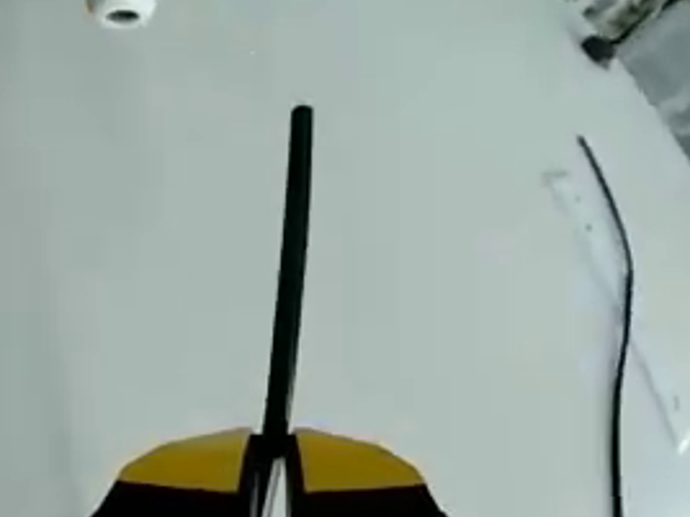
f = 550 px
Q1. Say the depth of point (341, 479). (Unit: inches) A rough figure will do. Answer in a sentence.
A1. Point (341, 479) sits about 4 inches away.

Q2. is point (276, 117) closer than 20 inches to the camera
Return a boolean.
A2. True

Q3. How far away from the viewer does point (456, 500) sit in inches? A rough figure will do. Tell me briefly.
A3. 11 inches or so.

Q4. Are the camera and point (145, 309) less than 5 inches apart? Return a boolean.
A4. False

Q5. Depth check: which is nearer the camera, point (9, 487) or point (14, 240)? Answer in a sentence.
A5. Point (9, 487) is closer.

